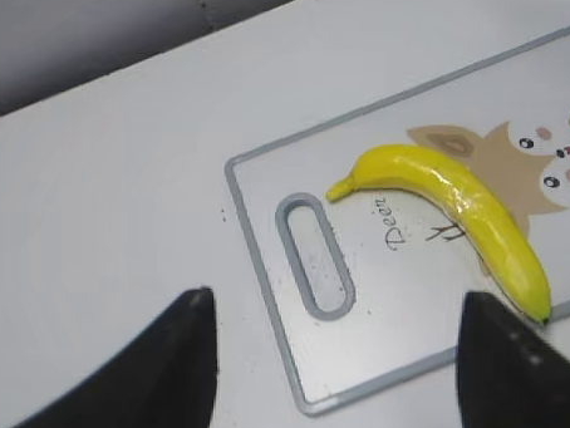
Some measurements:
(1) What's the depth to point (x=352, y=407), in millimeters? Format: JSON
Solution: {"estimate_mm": 444}
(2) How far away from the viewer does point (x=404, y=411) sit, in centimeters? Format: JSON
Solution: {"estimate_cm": 43.5}
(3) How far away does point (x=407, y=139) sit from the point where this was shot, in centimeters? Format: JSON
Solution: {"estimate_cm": 51.3}
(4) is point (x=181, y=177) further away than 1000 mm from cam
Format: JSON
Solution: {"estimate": false}
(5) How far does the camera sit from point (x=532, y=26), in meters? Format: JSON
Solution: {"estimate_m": 0.533}
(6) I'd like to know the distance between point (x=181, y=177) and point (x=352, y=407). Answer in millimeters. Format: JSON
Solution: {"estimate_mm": 245}
